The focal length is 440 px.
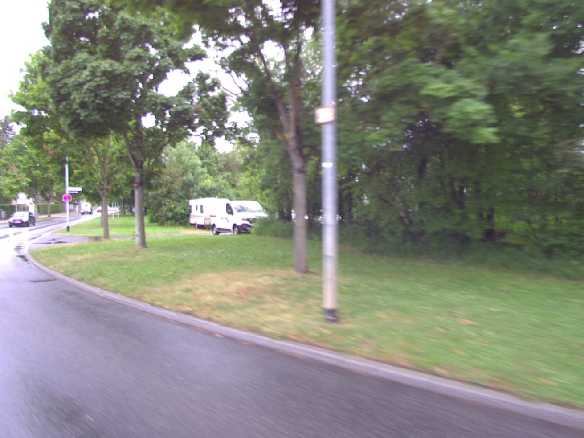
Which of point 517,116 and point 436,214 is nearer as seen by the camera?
point 517,116

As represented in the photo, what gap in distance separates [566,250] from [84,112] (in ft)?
42.2

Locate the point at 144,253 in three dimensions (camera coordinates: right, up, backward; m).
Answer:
(-4.53, -1.04, -13.83)

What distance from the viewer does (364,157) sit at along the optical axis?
1026 cm

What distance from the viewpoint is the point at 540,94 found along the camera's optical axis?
9443 millimetres

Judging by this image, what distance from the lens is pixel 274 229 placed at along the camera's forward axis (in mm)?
19069

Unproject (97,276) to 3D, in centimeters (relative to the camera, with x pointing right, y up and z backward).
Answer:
(-433, -125, -1005)

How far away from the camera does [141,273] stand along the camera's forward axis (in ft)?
32.4

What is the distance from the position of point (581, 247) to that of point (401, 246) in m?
4.35

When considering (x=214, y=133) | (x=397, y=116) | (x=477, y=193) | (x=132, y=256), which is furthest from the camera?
(x=214, y=133)

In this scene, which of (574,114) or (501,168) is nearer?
(574,114)

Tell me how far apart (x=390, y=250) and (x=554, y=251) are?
4057 mm

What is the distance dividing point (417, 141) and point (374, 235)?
3.91 meters

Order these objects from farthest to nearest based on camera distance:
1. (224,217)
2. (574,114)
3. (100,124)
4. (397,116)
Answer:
(224,217) > (100,124) > (574,114) > (397,116)

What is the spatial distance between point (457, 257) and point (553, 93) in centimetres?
413

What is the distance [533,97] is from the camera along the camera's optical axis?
30.2 feet

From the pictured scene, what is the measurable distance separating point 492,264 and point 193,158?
32693 mm

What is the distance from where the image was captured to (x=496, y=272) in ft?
30.1

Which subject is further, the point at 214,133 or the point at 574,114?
the point at 214,133

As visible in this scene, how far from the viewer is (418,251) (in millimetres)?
12377

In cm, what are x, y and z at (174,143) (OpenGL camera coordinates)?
(-471, 296, -1793)

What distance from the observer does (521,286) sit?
24.6 ft

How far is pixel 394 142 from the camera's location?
7773 mm
